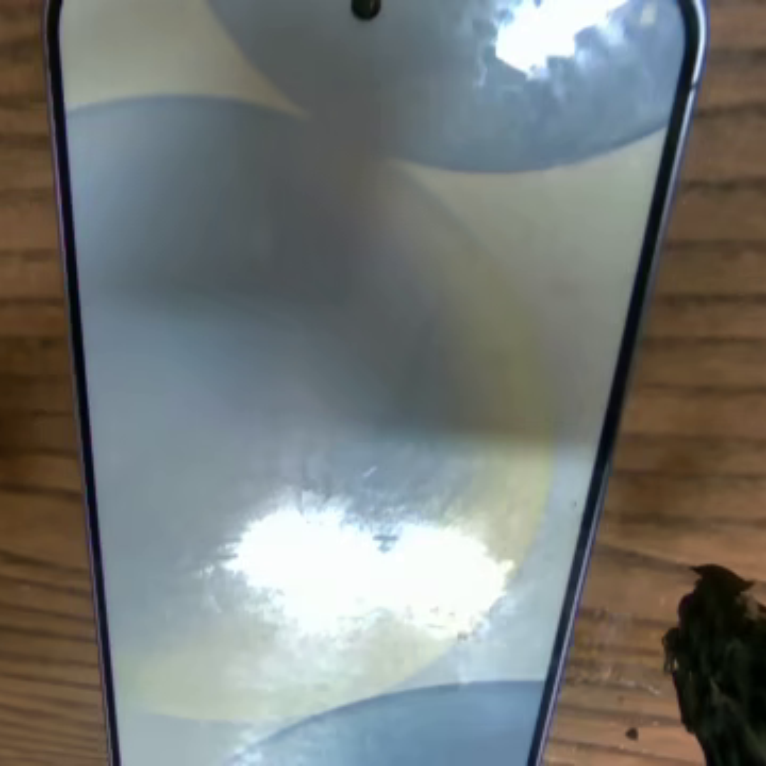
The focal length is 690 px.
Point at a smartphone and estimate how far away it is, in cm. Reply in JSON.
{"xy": [367, 384], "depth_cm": 9.6}
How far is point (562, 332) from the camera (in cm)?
9.1
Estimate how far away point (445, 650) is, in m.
0.111
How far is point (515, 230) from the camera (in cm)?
8.6
